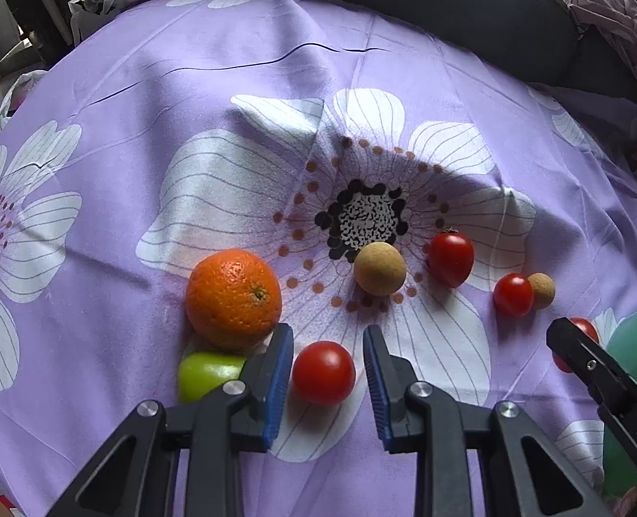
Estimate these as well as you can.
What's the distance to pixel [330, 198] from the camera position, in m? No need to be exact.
0.15 metres

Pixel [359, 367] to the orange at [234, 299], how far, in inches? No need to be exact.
3 inches

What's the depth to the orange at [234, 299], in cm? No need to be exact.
10 centimetres

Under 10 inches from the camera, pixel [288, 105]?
Yes

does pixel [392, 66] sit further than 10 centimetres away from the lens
Yes

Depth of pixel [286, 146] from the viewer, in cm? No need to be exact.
14 centimetres

